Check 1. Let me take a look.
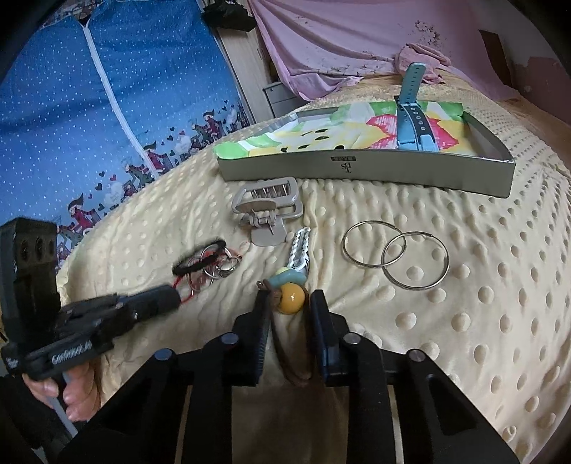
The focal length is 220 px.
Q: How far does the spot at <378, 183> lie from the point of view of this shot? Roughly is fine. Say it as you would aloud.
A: eighteen centimetres
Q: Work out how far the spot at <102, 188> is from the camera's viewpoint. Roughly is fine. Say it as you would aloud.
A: fifty-seven centimetres
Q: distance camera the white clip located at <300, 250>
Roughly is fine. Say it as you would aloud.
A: sixteen centimetres
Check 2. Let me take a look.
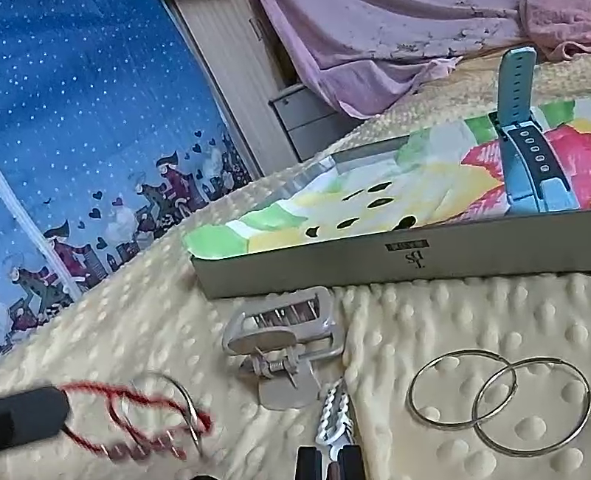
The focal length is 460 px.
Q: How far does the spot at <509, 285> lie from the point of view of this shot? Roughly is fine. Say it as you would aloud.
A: twenty centimetres
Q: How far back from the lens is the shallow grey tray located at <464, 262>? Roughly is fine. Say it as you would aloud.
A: twenty-two centimetres
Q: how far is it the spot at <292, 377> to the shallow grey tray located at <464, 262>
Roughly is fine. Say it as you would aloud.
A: ten centimetres
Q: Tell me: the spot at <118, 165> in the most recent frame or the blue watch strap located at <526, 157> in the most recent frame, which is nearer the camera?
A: the blue watch strap located at <526, 157> in the most recent frame
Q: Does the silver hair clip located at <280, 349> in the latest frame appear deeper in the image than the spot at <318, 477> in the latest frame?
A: yes
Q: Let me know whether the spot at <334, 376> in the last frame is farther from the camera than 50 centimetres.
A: no
